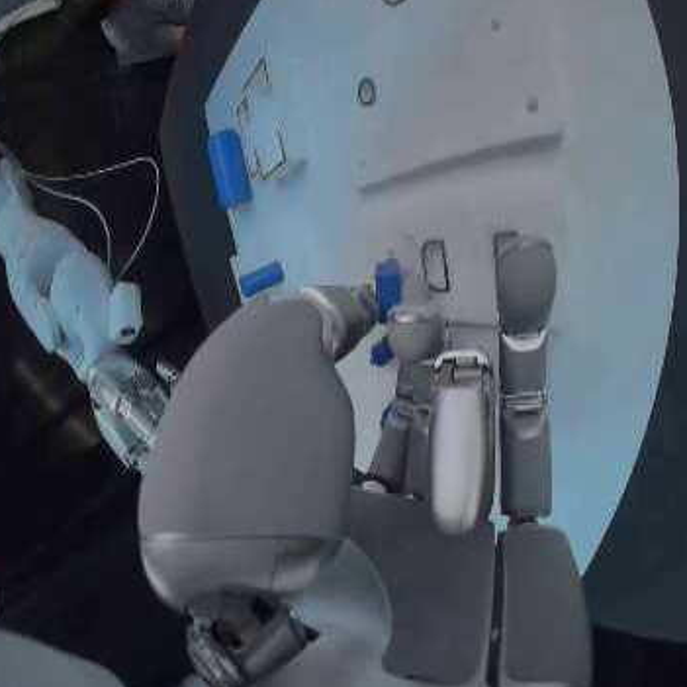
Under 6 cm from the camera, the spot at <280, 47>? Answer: No.
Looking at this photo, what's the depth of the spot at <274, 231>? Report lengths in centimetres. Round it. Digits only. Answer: 23
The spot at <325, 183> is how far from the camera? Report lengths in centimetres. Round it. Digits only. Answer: 17
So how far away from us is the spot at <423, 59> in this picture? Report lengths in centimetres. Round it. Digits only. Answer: 9
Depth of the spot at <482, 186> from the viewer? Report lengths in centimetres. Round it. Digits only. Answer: 10
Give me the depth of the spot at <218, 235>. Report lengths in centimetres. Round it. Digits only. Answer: 34
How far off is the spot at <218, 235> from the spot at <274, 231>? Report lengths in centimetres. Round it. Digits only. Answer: 16
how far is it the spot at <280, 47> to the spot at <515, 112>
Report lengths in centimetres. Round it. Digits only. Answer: 16
